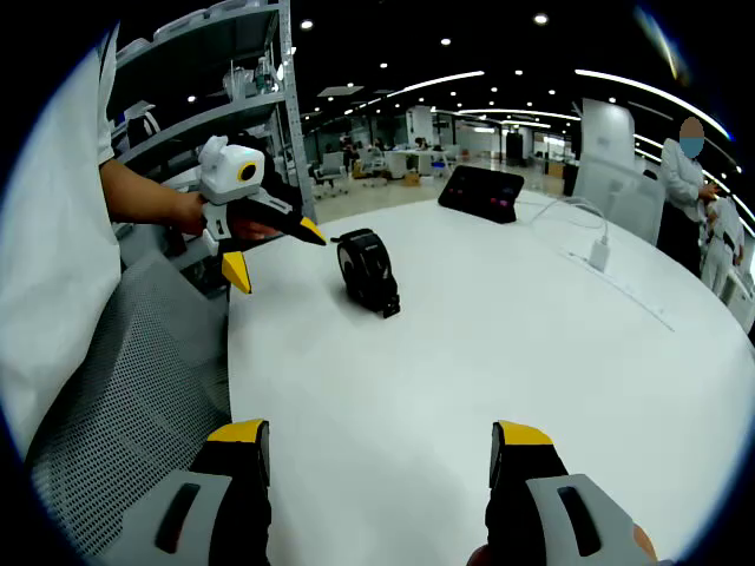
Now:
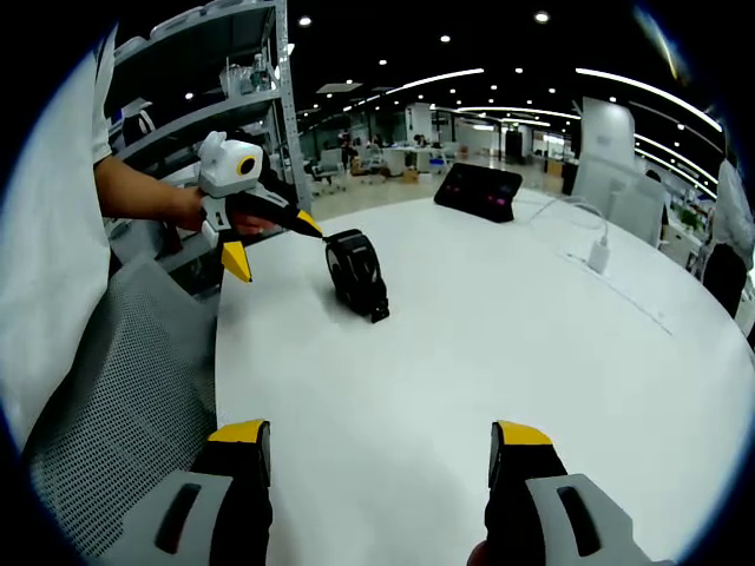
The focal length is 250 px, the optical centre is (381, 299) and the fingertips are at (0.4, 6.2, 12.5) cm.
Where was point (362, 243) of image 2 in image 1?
[374, 241]
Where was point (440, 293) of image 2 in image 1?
[447, 290]
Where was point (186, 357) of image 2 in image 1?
[198, 355]
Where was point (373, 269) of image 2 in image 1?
[385, 266]
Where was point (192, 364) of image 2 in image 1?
[204, 362]
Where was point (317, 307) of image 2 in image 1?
[328, 305]
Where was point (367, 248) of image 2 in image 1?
[378, 246]
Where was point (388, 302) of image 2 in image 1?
[399, 298]
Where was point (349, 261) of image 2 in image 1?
[362, 258]
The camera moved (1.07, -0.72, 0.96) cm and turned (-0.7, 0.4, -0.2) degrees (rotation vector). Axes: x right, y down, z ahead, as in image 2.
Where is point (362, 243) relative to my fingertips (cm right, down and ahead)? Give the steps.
In image 1: (374, 241)
Lens distortion: small
Corrected for the turn = (374, 241) rotated by (0.7, -0.4, 0.2) degrees = (372, 238)
Parallax in x = 372 - 362 = 10 px
Pixels from centre = 372 - 381 = -9 px
Depth = (focal length * move right - pixels from centre * move ahead) / parallax = (250 * 1.07 - (-9) * 0.96) / 10 = (267.5 - (-8.64)) / 10 = 276.14 / 10 = 27.6 cm
Right of the camera = (x - centre x) * depth / focal length = (362 - 381) * 27.6 / 250 = -2.1 cm
Down from the camera = (y - centre y) * depth / focal length = (243 - 299) * 27.6 / 250 = -6.2 cm
Offset = (right, down, depth) - fingertips = (-2.1, -6.2, 27.6) - (0.4, 6.2, 12.5) = (-2.5, -12.4, 15.1) cm
Is that point where the fingertips would close? no
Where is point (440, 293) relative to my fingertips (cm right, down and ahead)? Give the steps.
In image 1: (447, 290)
Lens distortion: small
Corrected for the turn = (447, 290) rotated by (0.7, -0.4, 0.2) degrees = (445, 287)
Parallax in y = 287 - 293 = -6 px, too small to triangulate
Estimated depth ≈ 32.1 cm
Right of the camera ≈ 7.8 cm
Down from the camera ≈ -0.8 cm
Offset = (right, down, depth) - fingertips = (7.8, -0.8, 32.1) - (0.4, 6.2, 12.5) = (7.4, -7.0, 19.6) cm
Is that point where the fingertips would close? no
